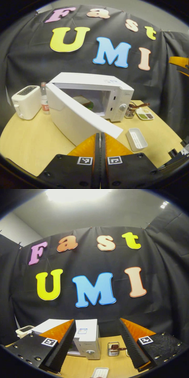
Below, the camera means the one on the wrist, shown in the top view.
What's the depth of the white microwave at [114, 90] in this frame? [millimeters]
439 millimeters.
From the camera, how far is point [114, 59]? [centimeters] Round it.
74 centimeters.
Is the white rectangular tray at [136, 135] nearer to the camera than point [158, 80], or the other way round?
The white rectangular tray at [136, 135].
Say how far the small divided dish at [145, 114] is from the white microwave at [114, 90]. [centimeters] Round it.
46 centimeters.
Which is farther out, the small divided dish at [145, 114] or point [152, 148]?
The small divided dish at [145, 114].
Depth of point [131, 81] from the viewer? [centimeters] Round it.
85 centimeters.
